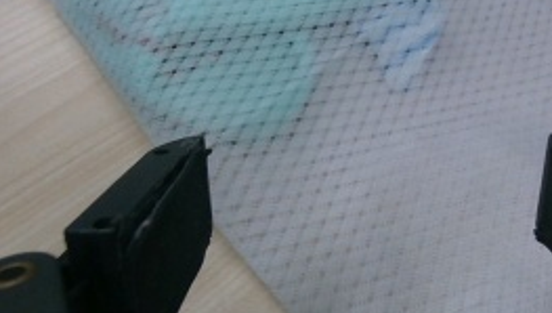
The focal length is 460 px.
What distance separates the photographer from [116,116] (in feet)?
0.661

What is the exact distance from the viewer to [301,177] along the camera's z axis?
0.178 metres

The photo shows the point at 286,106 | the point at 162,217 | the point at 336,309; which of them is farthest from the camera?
the point at 286,106

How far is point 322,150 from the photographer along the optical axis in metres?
0.183

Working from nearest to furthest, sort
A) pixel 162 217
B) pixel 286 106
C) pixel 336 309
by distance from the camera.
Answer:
pixel 162 217
pixel 336 309
pixel 286 106

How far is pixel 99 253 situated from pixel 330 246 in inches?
4.25

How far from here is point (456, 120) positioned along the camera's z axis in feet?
0.616

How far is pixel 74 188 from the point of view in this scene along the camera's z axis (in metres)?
0.188

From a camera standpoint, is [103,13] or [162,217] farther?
[103,13]

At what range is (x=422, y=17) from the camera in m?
0.215

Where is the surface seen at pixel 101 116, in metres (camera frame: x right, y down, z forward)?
(-0.073, -0.017, 0.203)

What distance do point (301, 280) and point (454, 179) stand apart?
7.2cm

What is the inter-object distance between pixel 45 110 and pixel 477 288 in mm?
190

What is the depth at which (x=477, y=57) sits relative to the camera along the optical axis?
20.5 centimetres

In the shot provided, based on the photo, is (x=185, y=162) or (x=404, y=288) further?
(x=404, y=288)

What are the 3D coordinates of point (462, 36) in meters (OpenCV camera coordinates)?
(0.092, -0.059, 0.211)

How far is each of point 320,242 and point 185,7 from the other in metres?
0.125

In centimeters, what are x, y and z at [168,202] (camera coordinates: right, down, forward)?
(-1.8, 0.8, 8.1)

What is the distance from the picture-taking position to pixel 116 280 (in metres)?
0.068

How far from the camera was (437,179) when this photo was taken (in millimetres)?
175

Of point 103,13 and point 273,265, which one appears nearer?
point 273,265

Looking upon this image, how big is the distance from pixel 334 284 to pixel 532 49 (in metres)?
0.150

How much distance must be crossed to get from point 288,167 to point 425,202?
5.5 cm
